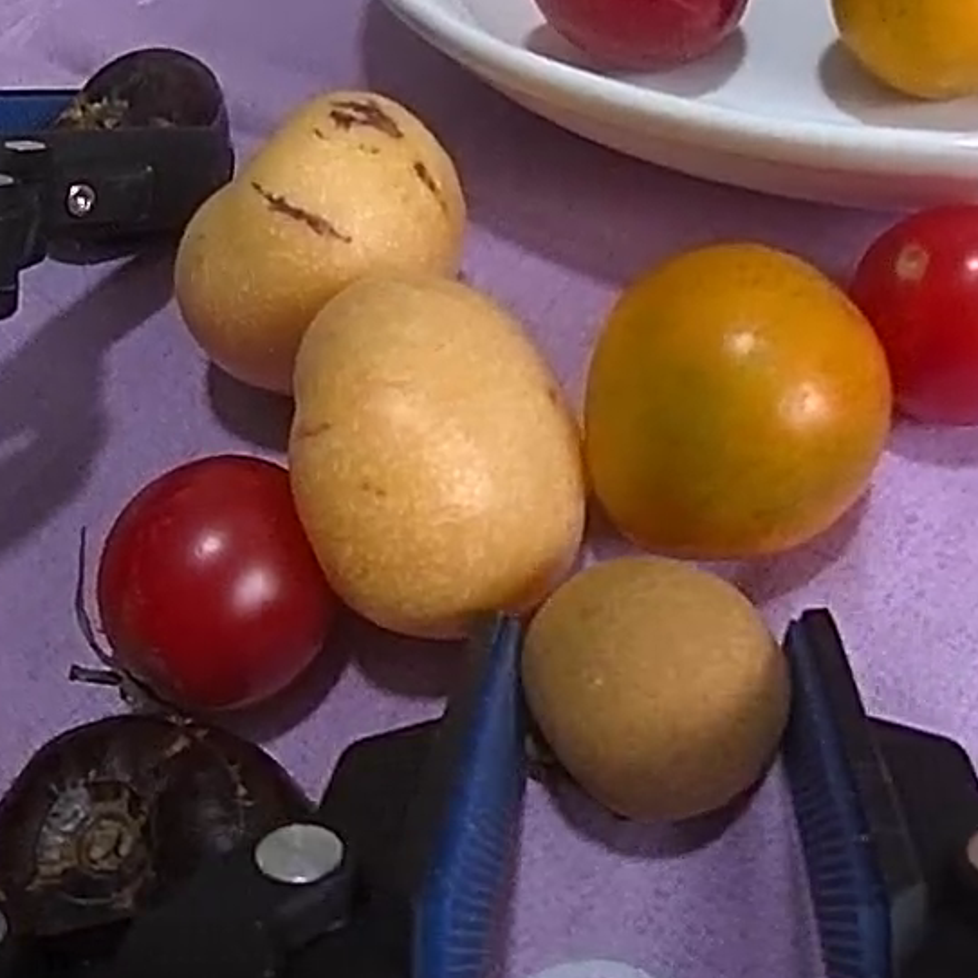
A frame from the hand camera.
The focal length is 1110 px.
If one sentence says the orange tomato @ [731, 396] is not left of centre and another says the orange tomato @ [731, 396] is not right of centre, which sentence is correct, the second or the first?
The first
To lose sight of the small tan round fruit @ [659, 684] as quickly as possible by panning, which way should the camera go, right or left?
Left
